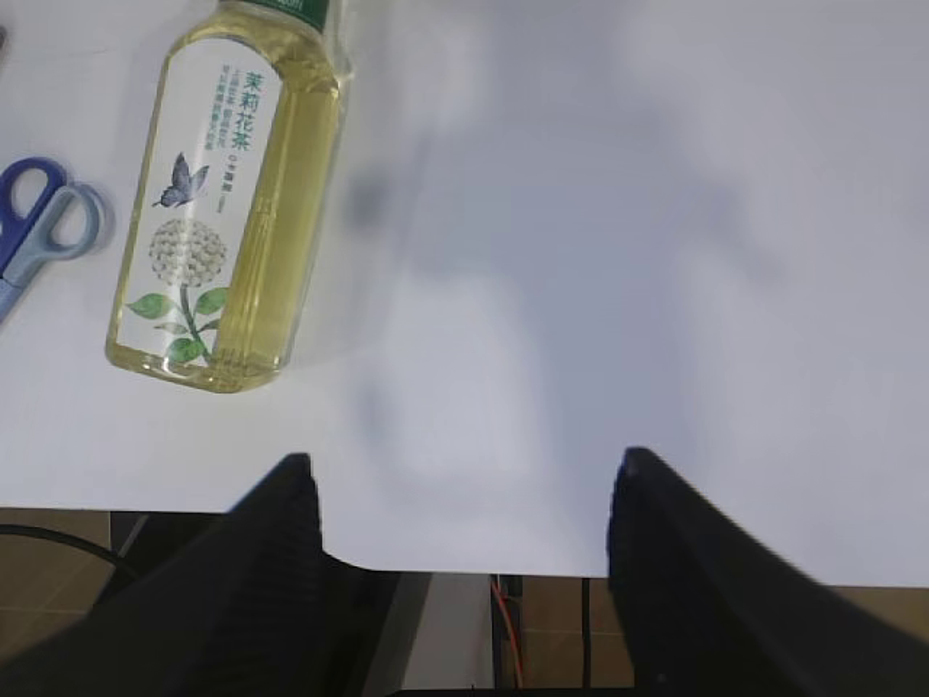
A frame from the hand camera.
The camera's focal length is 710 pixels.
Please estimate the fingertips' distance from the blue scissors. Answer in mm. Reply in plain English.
The separation between the fingertips and the blue scissors measures 288mm.
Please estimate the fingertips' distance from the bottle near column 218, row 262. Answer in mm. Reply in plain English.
The separation between the fingertips and the bottle measures 174mm.
